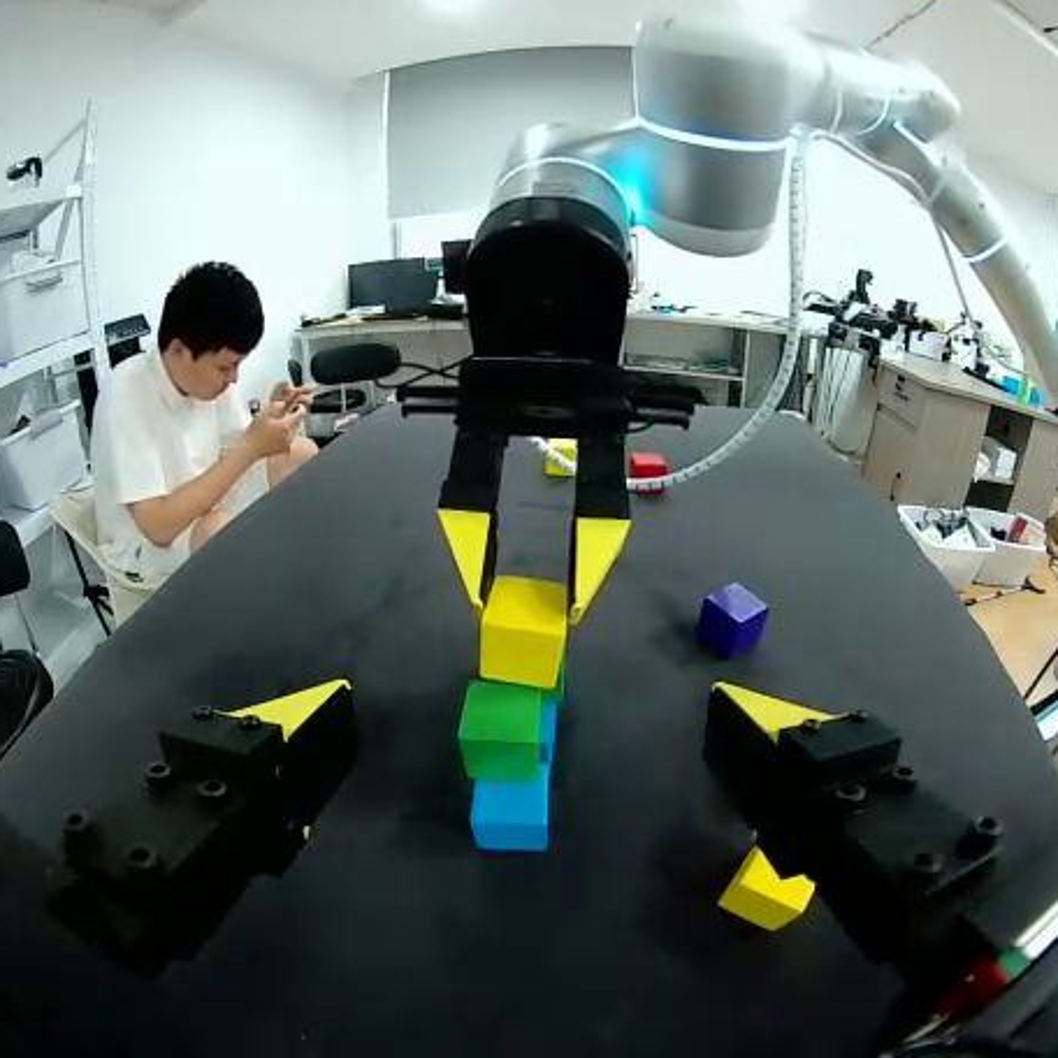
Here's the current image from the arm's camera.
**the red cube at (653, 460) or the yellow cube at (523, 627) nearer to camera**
yellow cube

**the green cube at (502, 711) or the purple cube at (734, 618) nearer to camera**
green cube

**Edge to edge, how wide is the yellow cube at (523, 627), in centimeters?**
3.0

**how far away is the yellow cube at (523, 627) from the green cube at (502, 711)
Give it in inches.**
1.5

